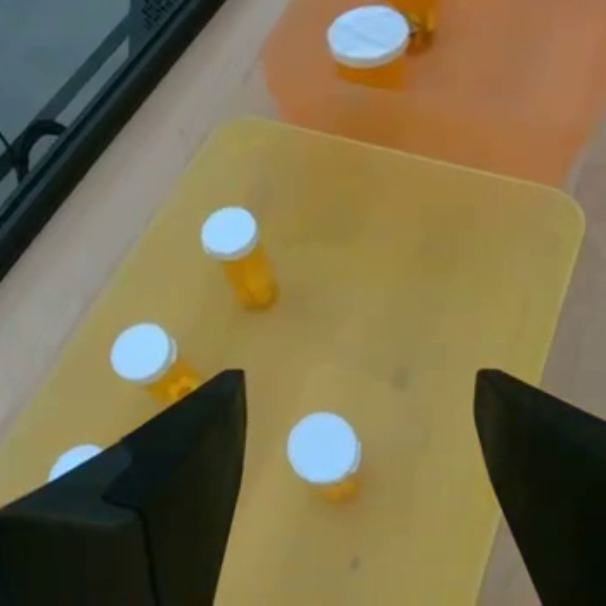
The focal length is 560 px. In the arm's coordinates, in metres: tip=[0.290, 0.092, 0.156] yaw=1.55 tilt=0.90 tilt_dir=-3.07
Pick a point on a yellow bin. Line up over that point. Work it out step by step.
Yellow bin: pixel (449, 295)
Spot straight below the gripper: (380, 534)
Error right in the picture ~ 0.044 m
Error up in the picture ~ 0.118 m
Picture right, in the arm's axes = (cos(yaw), sin(yaw)) = (cos(1.55), sin(1.55)) = (0.021, 1.000)
Picture up, in the arm's axes = (-sin(yaw), cos(yaw)) = (-1.000, 0.021)
Move = error right * picture right + error up * picture up = 0.044 * (0.021, 1.000) + 0.118 * (-1.000, 0.021) = (-0.117, 0.046) m
New position = tip + move = (0.290, 0.092) + (-0.117, 0.046) = (0.173, 0.138) m
Distance to move = sqrt((-0.117)**2 + 0.046**2) = 0.126 m
Already lined up (within 0.02 m)? 0.126 >= 0.02, so no
